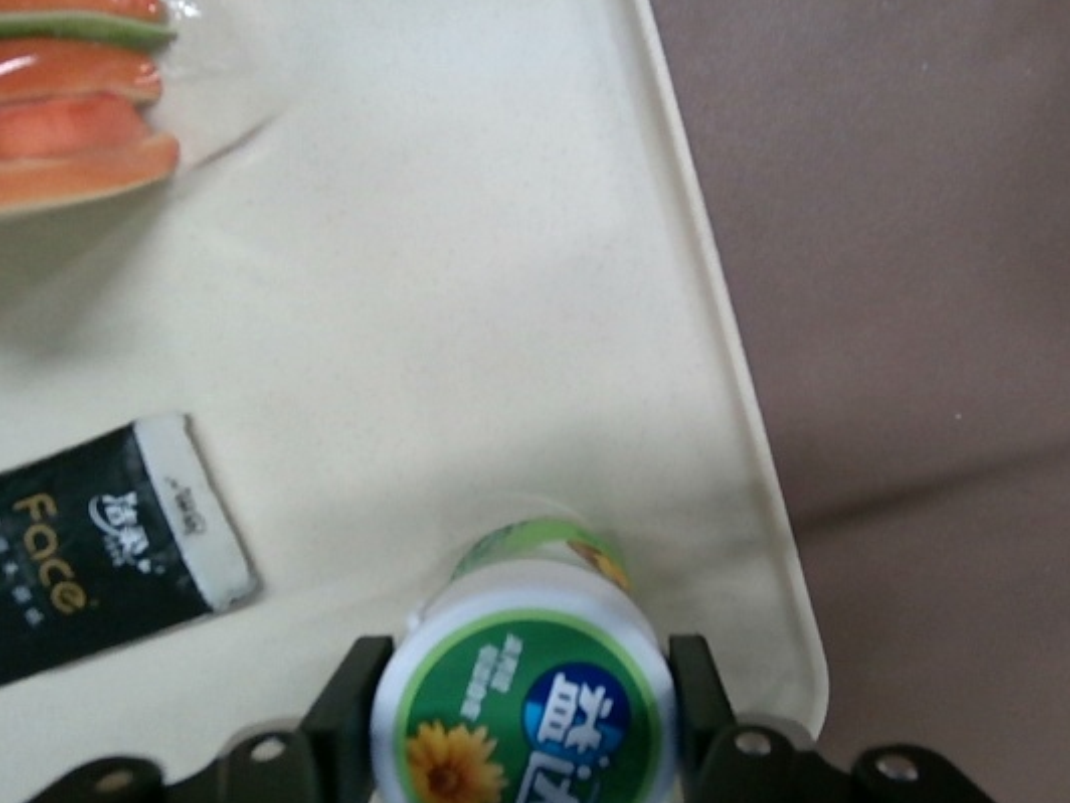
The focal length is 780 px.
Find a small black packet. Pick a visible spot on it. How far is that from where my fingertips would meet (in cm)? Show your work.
Where the fingertips would meet: at (537, 664), depth ≈ 15.5 cm
Small black packet: at (79, 552), depth ≈ 19.7 cm
Ahead = object depth − fingertip depth = 19.7 − 15.5 = 4.2 cm
Right of the fingertips ≈ -12.0 cm
Down from the fingertips ≈ -1.4 cm
Total distance = √(ahead² + right² + down²) = √(4.2² + (-12.0)² + (-1.4)²) = 12.8 cm
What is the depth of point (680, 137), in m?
0.200
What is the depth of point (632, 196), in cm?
20.3
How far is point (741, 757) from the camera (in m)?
0.101
